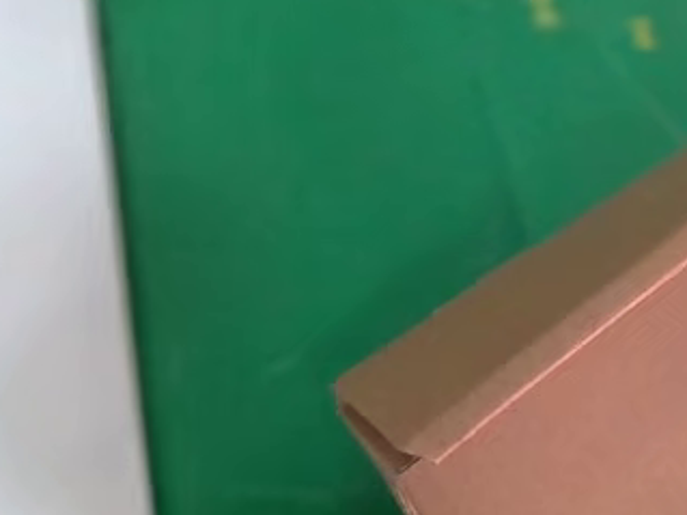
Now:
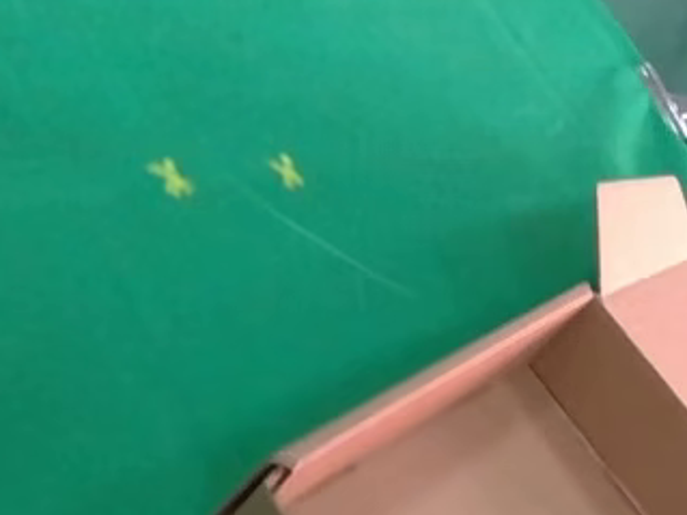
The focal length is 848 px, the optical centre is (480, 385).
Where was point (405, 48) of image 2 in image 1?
out of view
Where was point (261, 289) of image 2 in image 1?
[597, 135]
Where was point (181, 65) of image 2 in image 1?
out of view
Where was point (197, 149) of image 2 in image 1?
out of view
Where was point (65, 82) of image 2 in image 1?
out of view
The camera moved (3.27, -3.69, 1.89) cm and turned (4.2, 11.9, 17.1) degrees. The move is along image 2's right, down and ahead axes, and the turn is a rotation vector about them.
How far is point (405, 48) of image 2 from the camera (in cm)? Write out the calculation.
In image 1: out of view, so can't triangulate
Depth by eye ~ 46.5 cm
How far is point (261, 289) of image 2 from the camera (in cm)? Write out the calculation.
In image 1: (597, 135)
Lens distortion: small
Without the rotation = (597, 135) rotated by (-4.2, -11.9, -17.1) degrees = (354, 203)
Shift in x = 354 - 261 = 93 px
Pixels from centre = 354 - 480 = -126 px
Depth = (focal length * move right - pixels from centre * move ahead) / shift = (848 * 3.27 - (-126) * 1.89) / 93 = (2772.96 - (-238.14)) / 93 = 3011.1 / 93 = 32.4 cm
